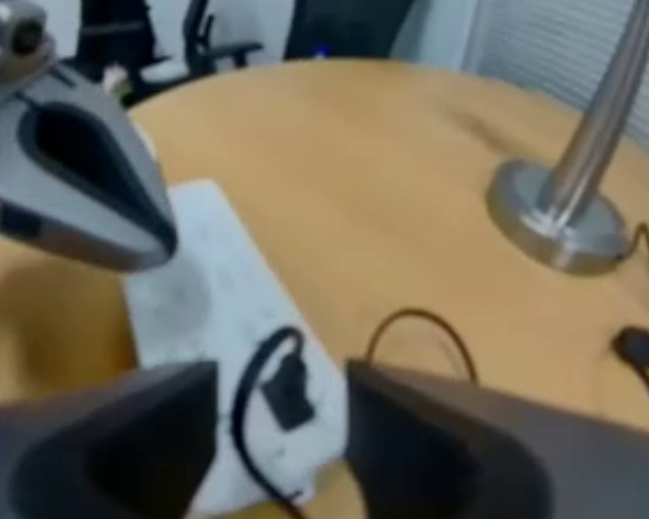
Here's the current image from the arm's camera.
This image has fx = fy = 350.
Depth of the plug at 281,392 from the viewer, in cm? A rough figure will do. Format: JSON -> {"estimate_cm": 16}
The surface at 520,119 and the plug at 281,392: distance, in cm? A rough figure will do. Format: JSON -> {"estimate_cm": 60}
What is the true 3D distance from the surface at 5,216 to the surface at 469,221, in cm? A rough figure will do. Format: JSON -> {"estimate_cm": 35}
